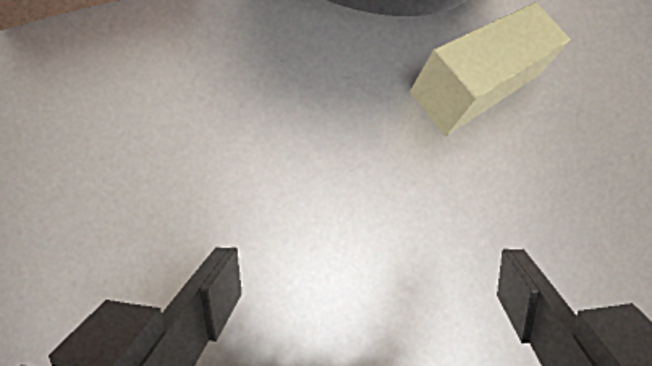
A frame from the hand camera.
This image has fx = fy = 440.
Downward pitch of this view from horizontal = 67°
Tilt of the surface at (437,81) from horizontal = 90°
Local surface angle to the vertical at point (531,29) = 90°
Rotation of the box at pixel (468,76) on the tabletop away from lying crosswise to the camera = 34°
